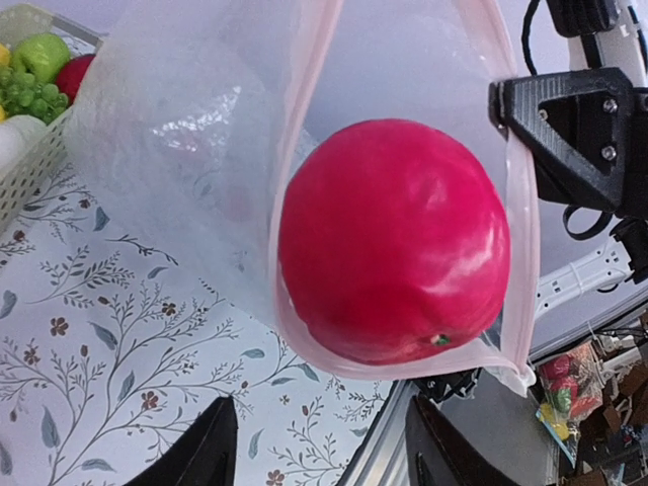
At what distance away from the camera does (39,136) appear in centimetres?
20.7

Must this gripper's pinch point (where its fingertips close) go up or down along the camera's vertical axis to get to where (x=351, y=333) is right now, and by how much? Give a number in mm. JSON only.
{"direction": "up", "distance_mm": 28}

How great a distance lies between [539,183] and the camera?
133 mm

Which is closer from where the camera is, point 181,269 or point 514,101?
point 514,101

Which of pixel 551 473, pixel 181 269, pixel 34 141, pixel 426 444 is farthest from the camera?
pixel 551 473

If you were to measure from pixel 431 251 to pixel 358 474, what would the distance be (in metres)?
0.341

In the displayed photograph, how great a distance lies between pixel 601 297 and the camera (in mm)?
535

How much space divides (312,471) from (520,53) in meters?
0.667

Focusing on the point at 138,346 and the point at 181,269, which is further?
the point at 181,269

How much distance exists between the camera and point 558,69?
0.441 metres

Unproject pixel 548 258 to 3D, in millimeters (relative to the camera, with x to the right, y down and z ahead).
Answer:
(433, 38, 560)

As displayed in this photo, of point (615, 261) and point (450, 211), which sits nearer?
point (450, 211)

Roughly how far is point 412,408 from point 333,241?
5.5 cm

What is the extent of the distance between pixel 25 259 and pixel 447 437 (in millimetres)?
325

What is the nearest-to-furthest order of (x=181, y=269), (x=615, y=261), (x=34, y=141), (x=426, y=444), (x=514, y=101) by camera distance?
1. (x=426, y=444)
2. (x=514, y=101)
3. (x=34, y=141)
4. (x=181, y=269)
5. (x=615, y=261)

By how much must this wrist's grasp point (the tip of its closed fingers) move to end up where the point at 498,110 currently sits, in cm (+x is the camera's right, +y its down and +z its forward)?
(6.1, -9.6, 0.9)

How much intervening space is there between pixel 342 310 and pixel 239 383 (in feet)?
0.846

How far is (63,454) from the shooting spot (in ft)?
0.548

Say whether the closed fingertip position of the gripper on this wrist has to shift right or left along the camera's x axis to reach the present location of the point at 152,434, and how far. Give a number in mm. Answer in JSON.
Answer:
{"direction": "left", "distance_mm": 134}

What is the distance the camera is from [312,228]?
3.39 inches

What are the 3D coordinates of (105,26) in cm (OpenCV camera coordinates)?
(-38.1, -37.5, 45.0)

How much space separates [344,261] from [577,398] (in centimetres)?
83.5

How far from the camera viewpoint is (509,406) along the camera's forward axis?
56.6 centimetres

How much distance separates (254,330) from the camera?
34.2 centimetres

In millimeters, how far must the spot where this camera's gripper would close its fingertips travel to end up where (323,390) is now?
278

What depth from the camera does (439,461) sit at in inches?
2.51

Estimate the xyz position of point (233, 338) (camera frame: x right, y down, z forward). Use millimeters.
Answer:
(-85, 98, 321)
